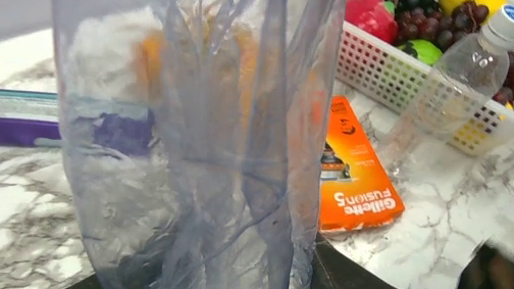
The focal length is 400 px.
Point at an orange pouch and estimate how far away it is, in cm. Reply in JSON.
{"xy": [361, 198], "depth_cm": 43.2}
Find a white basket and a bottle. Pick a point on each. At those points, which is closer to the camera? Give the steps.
White basket: at (374, 67), depth ≈ 50.2 cm
Bottle: at (470, 73), depth ≈ 35.4 cm
Depths: 35.4 < 50.2
Closer to the camera: bottle
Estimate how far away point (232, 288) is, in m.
0.085
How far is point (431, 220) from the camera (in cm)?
45.6
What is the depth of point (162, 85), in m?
0.066
